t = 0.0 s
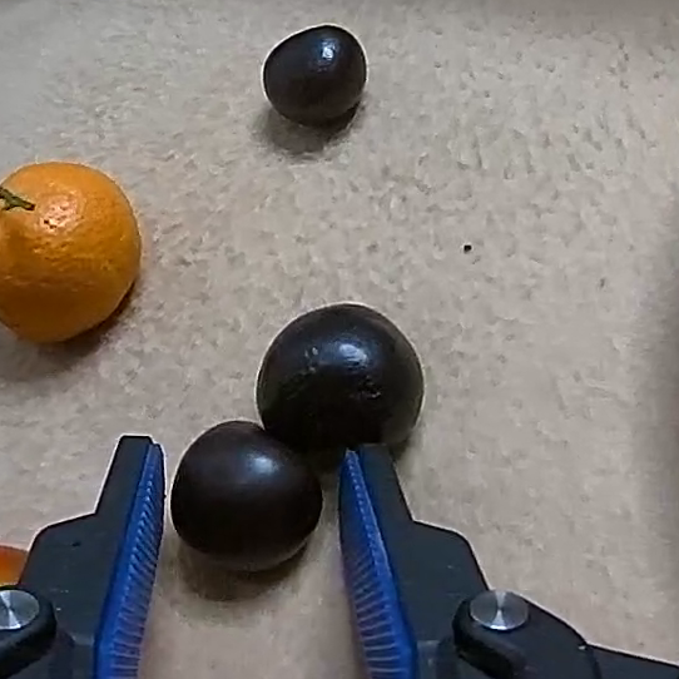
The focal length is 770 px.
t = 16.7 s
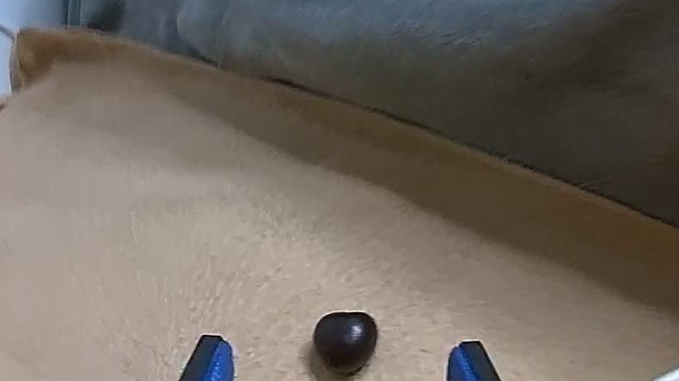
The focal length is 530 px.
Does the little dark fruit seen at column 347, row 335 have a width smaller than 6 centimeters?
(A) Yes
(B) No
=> (A)
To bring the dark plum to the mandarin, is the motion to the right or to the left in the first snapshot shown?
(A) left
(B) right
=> (A)
